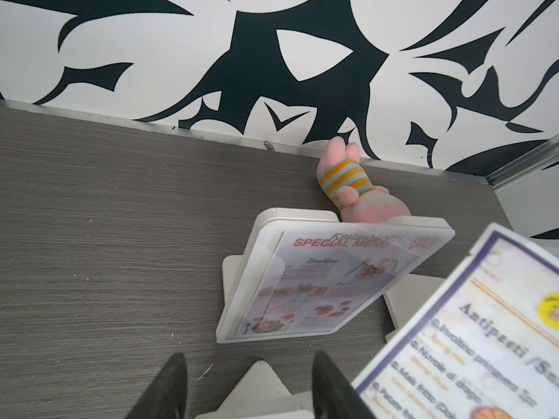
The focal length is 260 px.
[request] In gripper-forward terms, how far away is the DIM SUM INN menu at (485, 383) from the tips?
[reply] Still 0.9 in.
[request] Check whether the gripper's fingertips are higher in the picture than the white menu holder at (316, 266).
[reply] No.
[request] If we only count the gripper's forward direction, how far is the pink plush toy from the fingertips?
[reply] Roughly 11.7 in ahead of the tips.
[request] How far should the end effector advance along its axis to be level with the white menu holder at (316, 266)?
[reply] 4.5 in or so.
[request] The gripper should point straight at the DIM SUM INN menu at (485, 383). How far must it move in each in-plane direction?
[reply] 4.9 in to the right and 1.7 in down in the tool frame.
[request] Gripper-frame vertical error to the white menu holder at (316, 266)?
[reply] The up/down move of the end effector in its own frame that lines it up with the white menu holder at (316, 266) is 1.6 in down.
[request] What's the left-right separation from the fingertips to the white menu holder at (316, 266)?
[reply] Roughly 2.4 in to the right.
